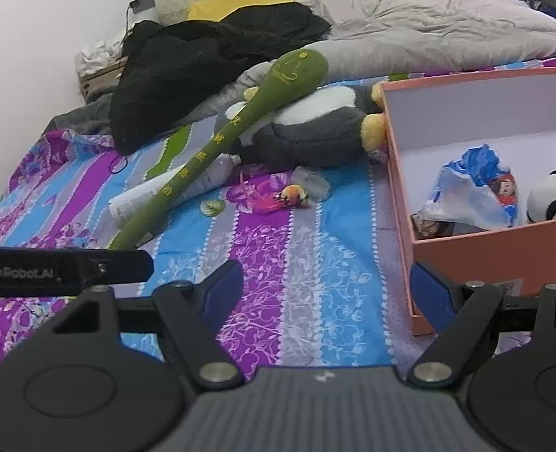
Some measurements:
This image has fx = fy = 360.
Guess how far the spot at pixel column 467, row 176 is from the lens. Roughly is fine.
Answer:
325 mm
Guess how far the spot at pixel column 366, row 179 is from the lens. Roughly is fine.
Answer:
510 mm
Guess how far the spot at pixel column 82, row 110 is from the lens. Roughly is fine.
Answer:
1023 mm
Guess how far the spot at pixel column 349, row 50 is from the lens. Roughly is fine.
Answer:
714 mm
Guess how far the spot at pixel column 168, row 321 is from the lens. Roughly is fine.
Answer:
79 mm
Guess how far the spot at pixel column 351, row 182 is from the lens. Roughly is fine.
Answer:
515 mm
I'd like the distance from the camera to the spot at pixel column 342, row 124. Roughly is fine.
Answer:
473 mm
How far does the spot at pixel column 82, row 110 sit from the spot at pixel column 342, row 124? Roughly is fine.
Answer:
940 mm
